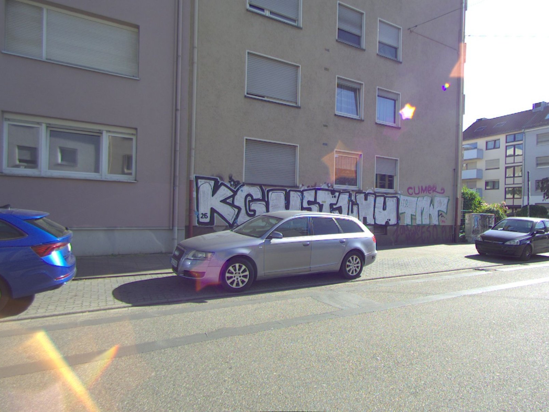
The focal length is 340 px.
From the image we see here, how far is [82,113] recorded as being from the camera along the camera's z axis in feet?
29.6

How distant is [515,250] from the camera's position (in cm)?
1101

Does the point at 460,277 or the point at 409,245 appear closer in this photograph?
the point at 460,277

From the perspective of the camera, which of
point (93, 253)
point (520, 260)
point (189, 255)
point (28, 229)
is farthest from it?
point (520, 260)

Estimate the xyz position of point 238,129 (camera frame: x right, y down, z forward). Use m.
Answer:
(-1.17, -2.37, 11.10)

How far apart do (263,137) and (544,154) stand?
1772 inches

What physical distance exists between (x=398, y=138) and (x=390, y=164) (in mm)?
1116

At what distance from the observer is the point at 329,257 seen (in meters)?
7.35

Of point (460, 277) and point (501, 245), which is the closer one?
point (460, 277)

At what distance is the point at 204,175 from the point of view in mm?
10553

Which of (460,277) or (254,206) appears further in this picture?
(254,206)

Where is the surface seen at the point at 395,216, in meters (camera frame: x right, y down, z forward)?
(5.26, 0.43, 14.38)

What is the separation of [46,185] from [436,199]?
15.1m

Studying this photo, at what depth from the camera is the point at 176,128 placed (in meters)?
10.0

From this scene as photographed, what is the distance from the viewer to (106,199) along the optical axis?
9.30 metres

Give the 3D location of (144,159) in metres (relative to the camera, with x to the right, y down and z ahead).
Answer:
(-3.65, -1.25, 9.73)

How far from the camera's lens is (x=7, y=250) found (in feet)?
15.9

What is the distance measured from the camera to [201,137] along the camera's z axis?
10.5m

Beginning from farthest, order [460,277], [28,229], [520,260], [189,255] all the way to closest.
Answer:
[520,260]
[460,277]
[189,255]
[28,229]

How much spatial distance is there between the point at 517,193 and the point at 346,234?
1978 inches

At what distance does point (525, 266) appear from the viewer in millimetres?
9262

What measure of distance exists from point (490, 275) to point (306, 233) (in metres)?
4.84

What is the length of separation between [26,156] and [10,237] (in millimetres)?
9033
